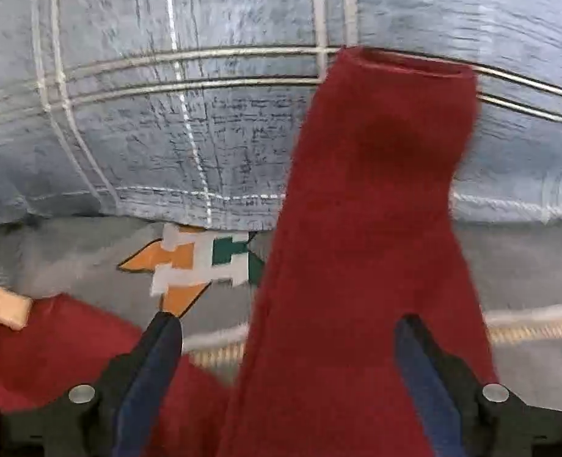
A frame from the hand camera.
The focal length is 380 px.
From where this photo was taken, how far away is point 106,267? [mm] 216mm
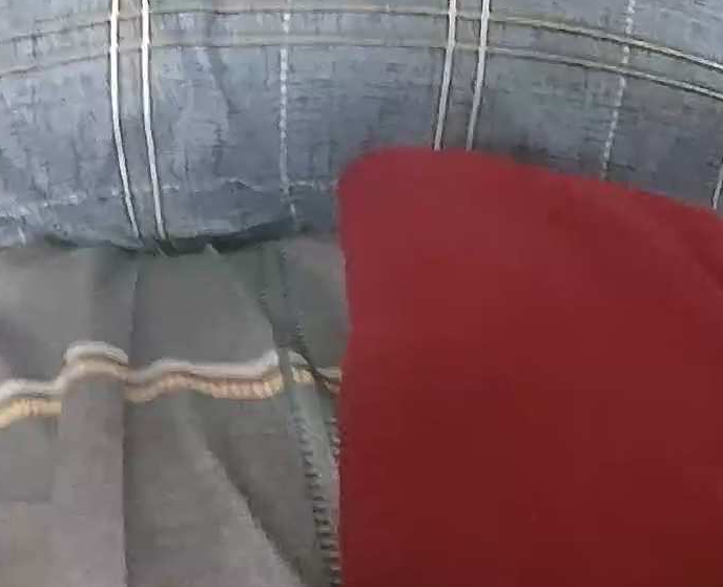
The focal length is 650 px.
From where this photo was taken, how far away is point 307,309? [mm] 268mm
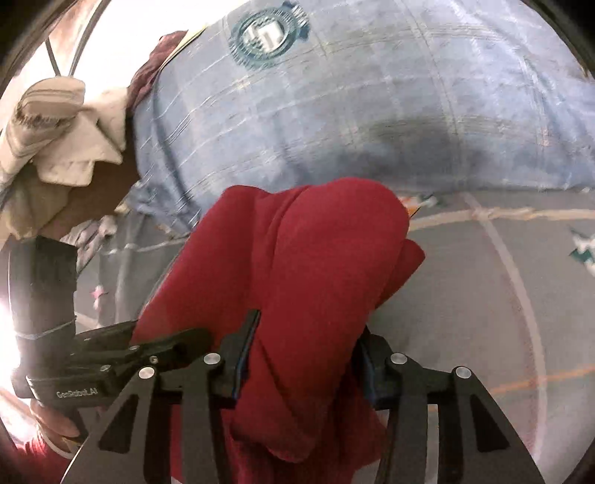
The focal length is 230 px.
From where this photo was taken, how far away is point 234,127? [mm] 368mm
